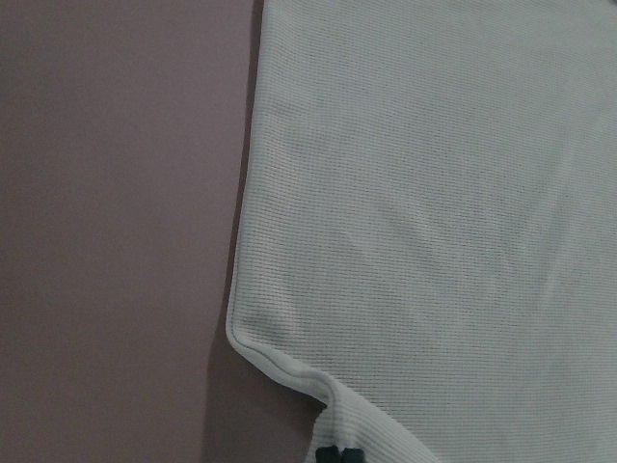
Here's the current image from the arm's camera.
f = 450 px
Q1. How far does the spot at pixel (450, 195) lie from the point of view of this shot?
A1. 26.5 cm.

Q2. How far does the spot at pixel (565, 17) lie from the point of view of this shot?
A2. 31.7 cm.

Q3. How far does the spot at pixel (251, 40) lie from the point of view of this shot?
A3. 24.0 cm.

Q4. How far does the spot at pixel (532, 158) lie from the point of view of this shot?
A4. 28.9 cm.

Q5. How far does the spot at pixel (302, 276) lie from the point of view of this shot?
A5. 22.9 cm.

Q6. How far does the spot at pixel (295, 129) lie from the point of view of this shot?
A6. 23.8 cm.

